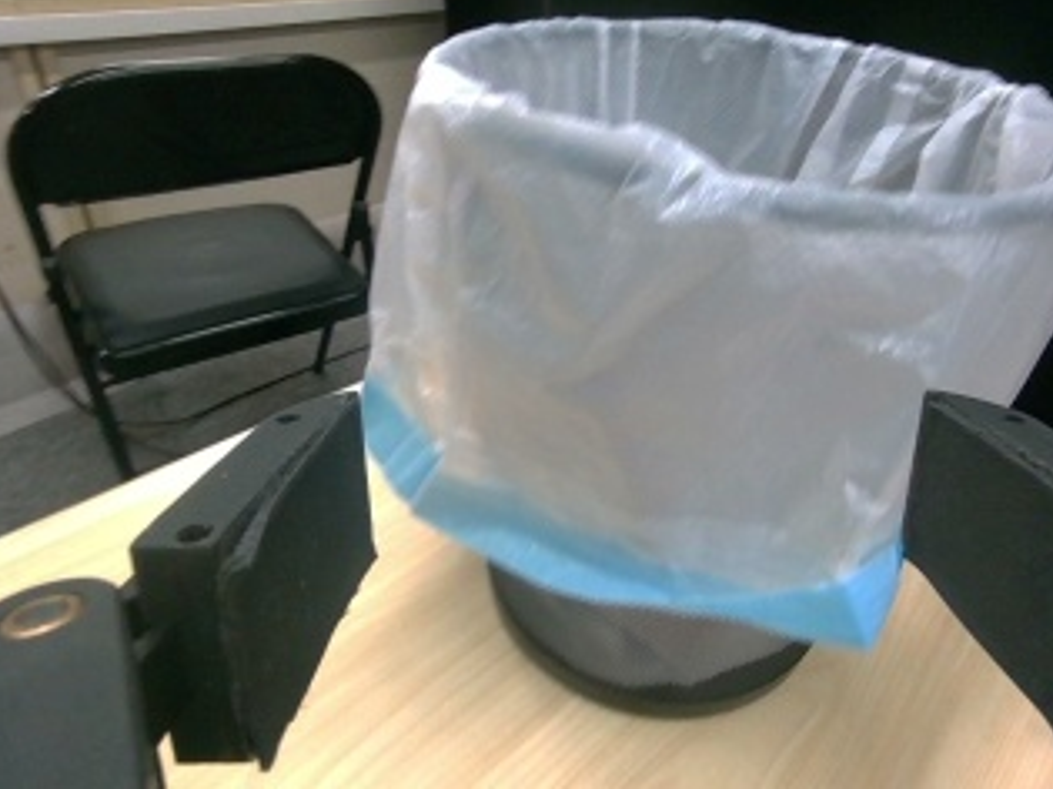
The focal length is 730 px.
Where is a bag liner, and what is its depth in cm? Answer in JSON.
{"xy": [693, 322], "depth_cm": 18.7}
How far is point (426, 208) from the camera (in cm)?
23.6
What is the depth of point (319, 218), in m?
1.70
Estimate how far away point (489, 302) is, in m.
0.22
